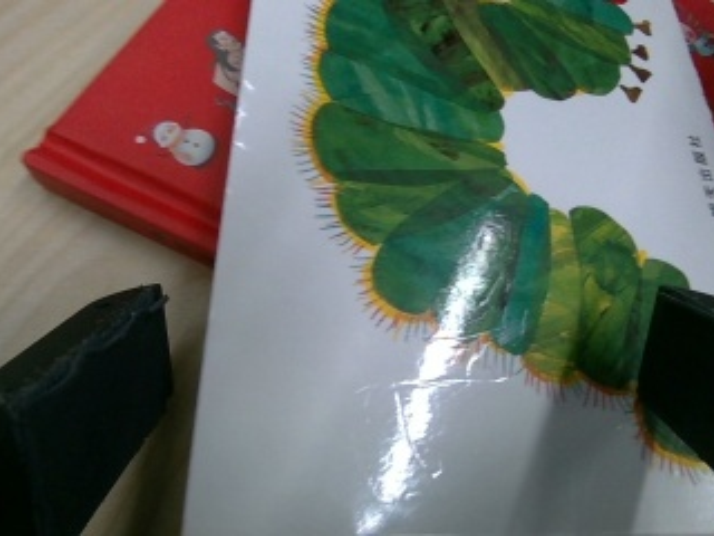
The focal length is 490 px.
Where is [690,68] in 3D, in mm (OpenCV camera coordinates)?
(98, -59, 141)

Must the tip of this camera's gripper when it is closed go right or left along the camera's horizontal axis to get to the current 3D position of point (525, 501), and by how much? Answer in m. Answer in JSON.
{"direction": "right", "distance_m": 0.019}

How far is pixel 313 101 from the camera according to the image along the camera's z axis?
104mm

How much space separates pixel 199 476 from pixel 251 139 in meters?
0.062

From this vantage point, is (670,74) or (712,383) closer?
(712,383)

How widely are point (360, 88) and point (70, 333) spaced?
7.6 cm

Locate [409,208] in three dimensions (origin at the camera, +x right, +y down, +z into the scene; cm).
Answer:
(1.1, -1.2, 10.0)

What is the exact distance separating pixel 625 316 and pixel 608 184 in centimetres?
3.3

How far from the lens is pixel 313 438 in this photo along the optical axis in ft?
0.260

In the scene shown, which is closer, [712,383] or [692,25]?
[712,383]

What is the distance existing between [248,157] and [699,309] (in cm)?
8.2

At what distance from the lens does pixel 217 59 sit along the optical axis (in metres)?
0.118

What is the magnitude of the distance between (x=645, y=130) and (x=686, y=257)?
1.42 inches

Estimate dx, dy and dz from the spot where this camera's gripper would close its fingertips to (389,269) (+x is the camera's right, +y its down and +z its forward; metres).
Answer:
(-0.004, -0.007, -0.020)

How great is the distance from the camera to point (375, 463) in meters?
0.080

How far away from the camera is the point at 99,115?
10.6 cm

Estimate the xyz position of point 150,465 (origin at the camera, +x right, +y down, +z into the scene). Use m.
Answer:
(-0.040, 0.038, 0.094)

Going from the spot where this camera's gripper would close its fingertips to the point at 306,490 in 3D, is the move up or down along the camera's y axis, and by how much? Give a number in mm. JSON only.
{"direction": "down", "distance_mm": 28}

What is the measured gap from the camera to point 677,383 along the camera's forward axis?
7.8 centimetres

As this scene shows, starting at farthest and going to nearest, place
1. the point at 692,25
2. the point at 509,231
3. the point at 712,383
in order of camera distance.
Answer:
the point at 692,25, the point at 509,231, the point at 712,383

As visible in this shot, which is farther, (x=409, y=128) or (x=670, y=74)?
(x=670, y=74)

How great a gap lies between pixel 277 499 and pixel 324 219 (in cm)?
4.9

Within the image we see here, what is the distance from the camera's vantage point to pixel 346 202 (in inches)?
3.80

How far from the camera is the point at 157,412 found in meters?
0.080

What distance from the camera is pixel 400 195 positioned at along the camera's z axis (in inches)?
3.94

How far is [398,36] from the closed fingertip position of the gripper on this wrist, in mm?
63

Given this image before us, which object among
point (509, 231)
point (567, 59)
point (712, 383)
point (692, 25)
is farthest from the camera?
point (692, 25)
